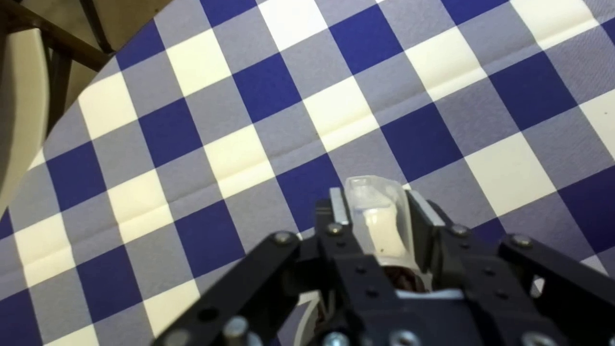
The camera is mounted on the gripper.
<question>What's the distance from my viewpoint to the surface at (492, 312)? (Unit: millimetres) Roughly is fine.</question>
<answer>79</answer>
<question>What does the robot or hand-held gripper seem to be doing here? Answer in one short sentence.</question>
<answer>The gripper seems to be reaching down over a table, though the exact task isn't clear.</answer>
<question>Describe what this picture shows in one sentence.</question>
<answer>A black gripper with a clear and whitish piece between its black parts is seen above a table covered with a blue and white checkered cloth.</answer>
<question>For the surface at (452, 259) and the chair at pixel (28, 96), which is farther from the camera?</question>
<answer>chair at pixel (28, 96)</answer>
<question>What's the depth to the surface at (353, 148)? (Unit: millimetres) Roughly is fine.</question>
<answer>247</answer>
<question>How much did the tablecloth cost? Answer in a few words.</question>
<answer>Can't tell from the photo.</answer>
